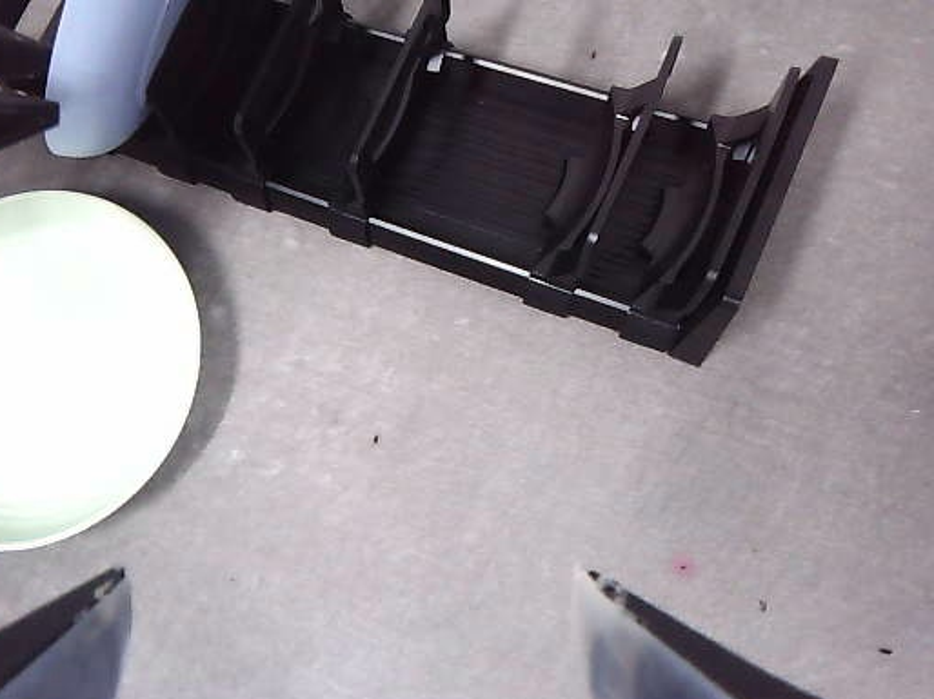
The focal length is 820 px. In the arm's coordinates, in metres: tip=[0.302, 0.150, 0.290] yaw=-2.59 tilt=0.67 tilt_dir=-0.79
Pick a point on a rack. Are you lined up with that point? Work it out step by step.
Rack: pixel (498, 164)
Spot straight below the gripper: (456, 641)
Gap right in the image ~ 0.027 m
Gap up in the image ~ 0.245 m
Image right, in the arm's axes = (cos(yaw), sin(yaw)) = (cos(-2.59), sin(-2.59)) = (-0.852, -0.524)
Image up, in the arm's axes = (-sin(yaw), cos(yaw)) = (0.524, -0.852)
Move = gap right * image right + gap up * image up = 0.027 * (-0.852, -0.524) + 0.245 * (0.524, -0.852) = (0.105, -0.223) m
Goal = tip + move = (0.302, 0.150) + (0.105, -0.223) = (0.407, -0.073) m
Distance to move = sqrt(0.105**2 + (-0.223)**2) = 0.246 m
Lined up (within 0.02 m)? 0.246 >= 0.02, so no
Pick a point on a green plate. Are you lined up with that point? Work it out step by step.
Green plate: pixel (28, 364)
Spot straight below the gripper: (456, 641)
Gap right in the image ~ -0.240 m
Gap up in the image ~ 0.150 m
Image right, in the arm's axes = (cos(yaw), sin(yaw)) = (cos(-2.59), sin(-2.59)) = (-0.852, -0.524)
Image up, in the arm's axes = (-sin(yaw), cos(yaw)) = (0.524, -0.852)
Move = gap right * image right + gap up * image up = -0.240 * (-0.852, -0.524) + 0.150 * (0.524, -0.852) = (0.283, -0.002) m
Goal = tip + move = (0.302, 0.150) + (0.283, -0.002) = (0.585, 0.148) m
Distance to move = sqrt(0.283**2 + (-0.002)**2) = 0.283 m
Lined up (within 0.02 m)? 0.283 >= 0.02, so no
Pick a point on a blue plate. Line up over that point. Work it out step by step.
Blue plate: pixel (109, 75)
Spot straight below the gripper: (456, 641)
Gap right in the image ~ -0.132 m
Gap up in the image ~ 0.222 m
Image right, in the arm's axes = (cos(yaw), sin(yaw)) = (cos(-2.59), sin(-2.59)) = (-0.852, -0.524)
Image up, in the arm's axes = (-sin(yaw), cos(yaw)) = (0.524, -0.852)
Move = gap right * image right + gap up * image up = -0.132 * (-0.852, -0.524) + 0.222 * (0.524, -0.852) = (0.229, -0.120) m
Goal = tip + move = (0.302, 0.150) + (0.229, -0.120) = (0.531, 0.030) m
Distance to move = sqrt(0.229**2 + (-0.120)**2) = 0.259 m
Lined up to begin with (within 0.02 m)? 0.259 >= 0.02, so no
